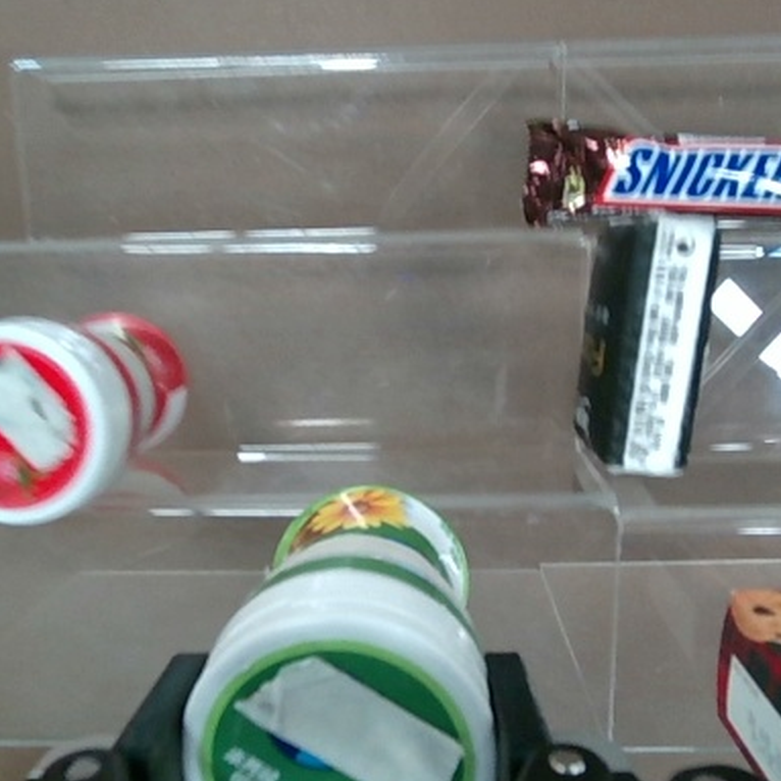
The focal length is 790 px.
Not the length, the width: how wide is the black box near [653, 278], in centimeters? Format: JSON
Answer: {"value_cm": 3.7}
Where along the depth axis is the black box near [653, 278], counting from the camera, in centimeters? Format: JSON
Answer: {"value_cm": 22.3}
